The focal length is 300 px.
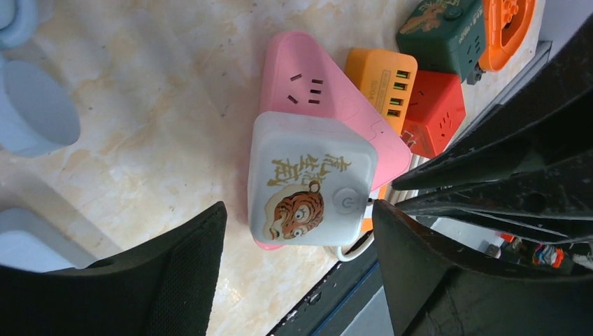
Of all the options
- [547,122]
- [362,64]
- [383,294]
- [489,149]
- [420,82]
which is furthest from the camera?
[383,294]

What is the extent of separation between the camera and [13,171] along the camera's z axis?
0.140m

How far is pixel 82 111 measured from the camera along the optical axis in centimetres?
14.9

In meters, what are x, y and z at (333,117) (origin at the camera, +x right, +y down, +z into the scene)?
(0.021, -0.033, 0.200)

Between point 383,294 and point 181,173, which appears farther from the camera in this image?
point 383,294

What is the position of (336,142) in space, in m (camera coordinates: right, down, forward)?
(0.015, -0.011, 0.133)

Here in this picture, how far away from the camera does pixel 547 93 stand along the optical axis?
0.345 feet

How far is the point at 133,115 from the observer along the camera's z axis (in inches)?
6.47

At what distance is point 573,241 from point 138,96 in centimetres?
22.1

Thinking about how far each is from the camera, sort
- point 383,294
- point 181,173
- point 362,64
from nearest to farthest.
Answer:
1. point 181,173
2. point 362,64
3. point 383,294

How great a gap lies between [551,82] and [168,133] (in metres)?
0.183

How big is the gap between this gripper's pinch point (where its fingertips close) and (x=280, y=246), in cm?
14.2

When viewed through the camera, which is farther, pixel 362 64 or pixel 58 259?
pixel 362 64

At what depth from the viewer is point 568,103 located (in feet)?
0.318

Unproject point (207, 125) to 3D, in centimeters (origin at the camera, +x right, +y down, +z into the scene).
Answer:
(-6.0, -2.7, 19.4)

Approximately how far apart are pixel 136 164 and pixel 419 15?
27.1cm

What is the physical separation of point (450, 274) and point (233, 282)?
218 millimetres

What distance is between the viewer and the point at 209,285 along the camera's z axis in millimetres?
120

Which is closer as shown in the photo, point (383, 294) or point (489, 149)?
point (489, 149)

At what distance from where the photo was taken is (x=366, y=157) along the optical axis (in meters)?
0.137

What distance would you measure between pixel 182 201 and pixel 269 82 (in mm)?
97

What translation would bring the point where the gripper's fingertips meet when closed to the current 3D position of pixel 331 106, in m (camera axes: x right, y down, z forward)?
(0.020, -0.060, 0.048)

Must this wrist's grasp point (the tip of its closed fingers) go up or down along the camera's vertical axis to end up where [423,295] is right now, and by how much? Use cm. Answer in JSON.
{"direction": "down", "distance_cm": 1.8}

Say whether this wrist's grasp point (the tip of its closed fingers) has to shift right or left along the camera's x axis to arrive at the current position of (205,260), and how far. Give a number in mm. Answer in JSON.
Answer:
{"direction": "left", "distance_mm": 36}

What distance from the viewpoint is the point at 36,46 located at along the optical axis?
0.430 feet

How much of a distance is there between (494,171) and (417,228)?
57mm

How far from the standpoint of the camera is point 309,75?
18.7cm
